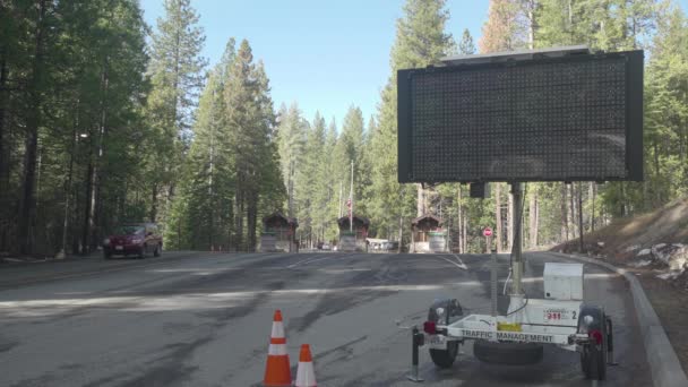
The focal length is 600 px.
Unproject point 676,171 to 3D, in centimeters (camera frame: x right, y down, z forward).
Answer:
(2424, -161, 4353)

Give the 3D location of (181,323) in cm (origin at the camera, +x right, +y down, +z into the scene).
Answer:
(-284, 226, 1042)

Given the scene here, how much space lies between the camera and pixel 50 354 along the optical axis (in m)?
7.78

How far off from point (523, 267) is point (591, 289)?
914cm

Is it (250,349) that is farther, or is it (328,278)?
(328,278)

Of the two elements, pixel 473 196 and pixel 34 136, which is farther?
pixel 34 136

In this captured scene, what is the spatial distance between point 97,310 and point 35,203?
24.3 meters

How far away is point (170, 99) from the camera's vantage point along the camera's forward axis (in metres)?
56.6

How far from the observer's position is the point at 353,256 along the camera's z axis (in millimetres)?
29609

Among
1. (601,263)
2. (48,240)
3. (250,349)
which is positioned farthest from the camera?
(48,240)

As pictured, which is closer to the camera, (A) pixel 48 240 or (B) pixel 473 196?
(B) pixel 473 196

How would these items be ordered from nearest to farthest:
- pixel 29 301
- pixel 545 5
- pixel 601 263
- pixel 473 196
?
pixel 473 196 → pixel 29 301 → pixel 601 263 → pixel 545 5

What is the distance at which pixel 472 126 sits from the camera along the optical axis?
22.4ft

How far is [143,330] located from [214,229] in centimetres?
4934

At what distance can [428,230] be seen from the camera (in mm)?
51312

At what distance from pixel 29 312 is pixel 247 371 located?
640cm

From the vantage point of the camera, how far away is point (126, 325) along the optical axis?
397 inches

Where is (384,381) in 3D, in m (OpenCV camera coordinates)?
(0.45, 2.11, 6.68)

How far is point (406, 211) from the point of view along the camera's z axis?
6881 centimetres

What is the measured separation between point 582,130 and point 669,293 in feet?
28.8

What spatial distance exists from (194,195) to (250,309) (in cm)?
4767

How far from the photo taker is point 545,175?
637cm

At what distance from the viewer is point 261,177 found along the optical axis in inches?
2482
